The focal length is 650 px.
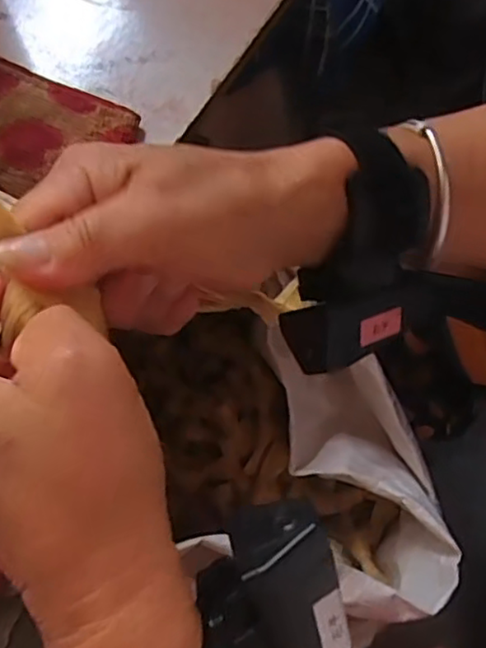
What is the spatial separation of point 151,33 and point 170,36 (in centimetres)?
1.2

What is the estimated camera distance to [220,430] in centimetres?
53.4

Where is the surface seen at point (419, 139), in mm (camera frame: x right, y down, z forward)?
(73, -76, 266)

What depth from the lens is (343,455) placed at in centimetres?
49.0

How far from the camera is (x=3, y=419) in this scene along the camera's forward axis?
17.5cm

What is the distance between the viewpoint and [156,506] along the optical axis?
0.188 meters

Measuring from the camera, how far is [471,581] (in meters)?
0.685

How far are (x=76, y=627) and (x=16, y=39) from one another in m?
0.341

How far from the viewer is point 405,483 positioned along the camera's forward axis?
47.4 centimetres

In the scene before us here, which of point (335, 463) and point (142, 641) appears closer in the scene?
point (142, 641)

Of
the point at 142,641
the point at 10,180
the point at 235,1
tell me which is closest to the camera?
the point at 142,641

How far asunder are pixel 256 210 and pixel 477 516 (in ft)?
2.060

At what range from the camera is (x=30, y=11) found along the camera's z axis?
15.47 inches

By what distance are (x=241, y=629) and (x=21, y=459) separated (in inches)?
3.47

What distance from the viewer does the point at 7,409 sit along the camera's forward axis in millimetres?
176

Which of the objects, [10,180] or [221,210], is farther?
[10,180]

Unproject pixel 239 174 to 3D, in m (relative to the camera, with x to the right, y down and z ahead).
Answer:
(-0.001, -0.053, 0.225)

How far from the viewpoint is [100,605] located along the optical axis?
6.92 inches

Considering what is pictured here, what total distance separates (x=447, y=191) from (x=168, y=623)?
0.191 meters

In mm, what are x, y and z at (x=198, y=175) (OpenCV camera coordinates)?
(-15, -50, 216)

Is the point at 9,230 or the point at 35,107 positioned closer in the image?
the point at 9,230

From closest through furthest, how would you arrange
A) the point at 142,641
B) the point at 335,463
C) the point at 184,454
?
the point at 142,641 < the point at 335,463 < the point at 184,454

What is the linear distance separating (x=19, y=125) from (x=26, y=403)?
9.35 inches
